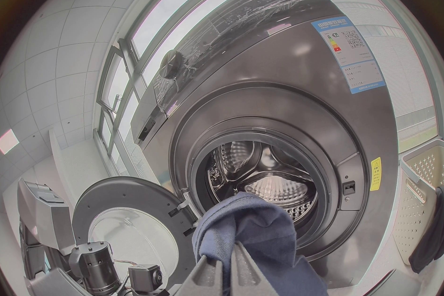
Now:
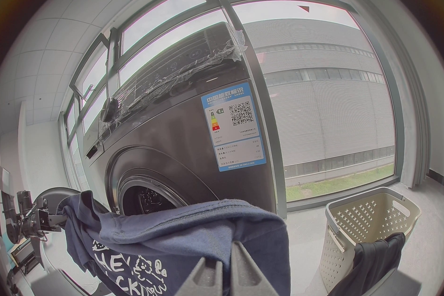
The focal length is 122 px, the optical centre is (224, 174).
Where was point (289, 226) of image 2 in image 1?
hidden
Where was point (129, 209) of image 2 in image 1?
[201, 186]
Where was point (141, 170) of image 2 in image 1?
[230, 121]
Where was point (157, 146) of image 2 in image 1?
[264, 77]
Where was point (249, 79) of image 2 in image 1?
moved
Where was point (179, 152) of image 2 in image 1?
[299, 77]
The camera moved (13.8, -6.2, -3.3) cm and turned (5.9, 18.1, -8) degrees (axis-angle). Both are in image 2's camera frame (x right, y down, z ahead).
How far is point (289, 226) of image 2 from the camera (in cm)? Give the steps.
In image 1: hidden, so can't triangulate
Depth by eye ~ 76.7 cm
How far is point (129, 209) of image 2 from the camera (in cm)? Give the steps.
In image 1: (201, 186)
Lens distortion: too large to triangulate
Depth by eye ~ 32.6 cm
